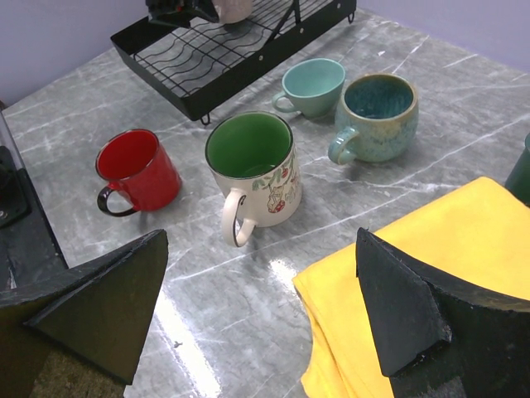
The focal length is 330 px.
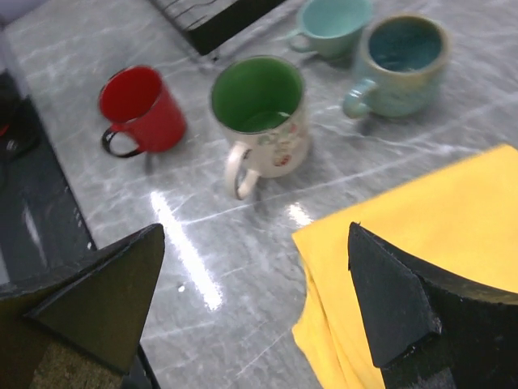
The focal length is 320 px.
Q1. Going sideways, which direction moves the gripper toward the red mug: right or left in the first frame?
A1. left

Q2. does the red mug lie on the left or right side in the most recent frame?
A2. left

